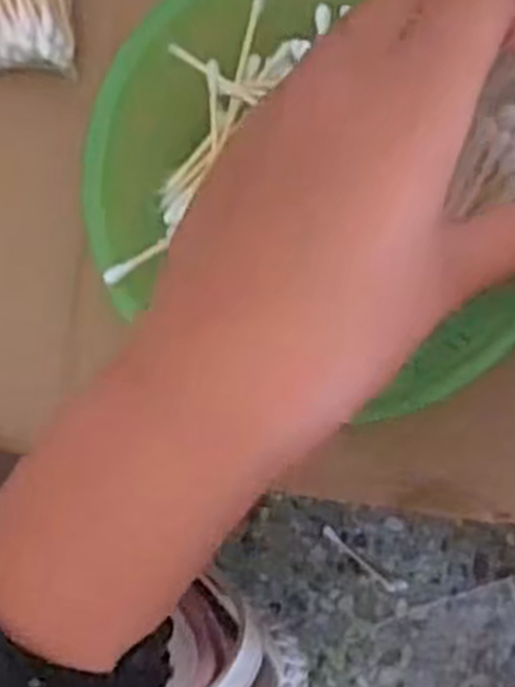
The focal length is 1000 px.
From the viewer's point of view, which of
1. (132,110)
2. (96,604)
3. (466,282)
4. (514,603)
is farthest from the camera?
(514,603)

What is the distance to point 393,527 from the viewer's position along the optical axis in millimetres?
781

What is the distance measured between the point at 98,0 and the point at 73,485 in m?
0.247

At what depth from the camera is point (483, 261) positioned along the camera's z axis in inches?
9.68

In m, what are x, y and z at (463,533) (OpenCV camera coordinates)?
(0.163, 0.150, 0.772)

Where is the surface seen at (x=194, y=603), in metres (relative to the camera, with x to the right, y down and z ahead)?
(-0.043, 0.179, 0.677)

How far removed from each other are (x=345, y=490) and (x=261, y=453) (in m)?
0.126

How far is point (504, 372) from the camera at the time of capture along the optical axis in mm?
348

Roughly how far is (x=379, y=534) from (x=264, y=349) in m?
0.583

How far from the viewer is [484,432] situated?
349mm

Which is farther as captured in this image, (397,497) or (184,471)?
(397,497)

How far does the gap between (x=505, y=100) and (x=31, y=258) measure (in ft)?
0.695

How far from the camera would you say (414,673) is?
758mm

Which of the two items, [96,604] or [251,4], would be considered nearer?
[96,604]

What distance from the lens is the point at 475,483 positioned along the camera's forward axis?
34.8 cm

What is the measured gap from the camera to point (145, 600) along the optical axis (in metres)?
0.223

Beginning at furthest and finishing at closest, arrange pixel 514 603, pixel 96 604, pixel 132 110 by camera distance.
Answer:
pixel 514 603, pixel 132 110, pixel 96 604

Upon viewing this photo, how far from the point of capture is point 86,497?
0.731 feet

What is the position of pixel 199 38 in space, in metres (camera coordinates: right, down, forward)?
(-0.019, -0.103, 0.349)

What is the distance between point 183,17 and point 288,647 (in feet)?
1.597

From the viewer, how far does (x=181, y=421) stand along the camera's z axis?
22.6cm

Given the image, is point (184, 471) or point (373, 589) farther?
point (373, 589)

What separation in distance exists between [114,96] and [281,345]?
151 millimetres
